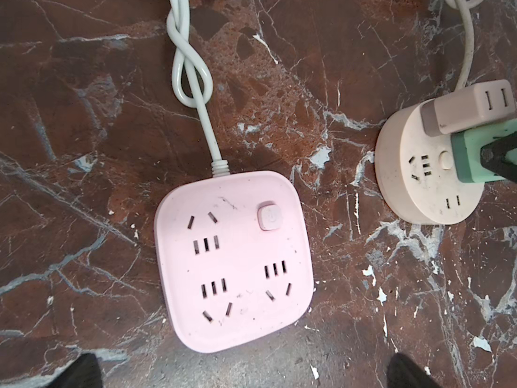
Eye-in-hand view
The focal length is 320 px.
Q1. Going left to right through the image, is the green plug at x=473, y=157 the first of the pink square socket at x=234, y=261 and the green plug at x=473, y=157 you would count?
A. no
B. yes
A1. A. no

Q2. In the camera image, which one lacks the other on its right side: the green plug at x=473, y=157 or the pink square socket at x=234, y=261?
A. the pink square socket
B. the green plug
A2. B. the green plug

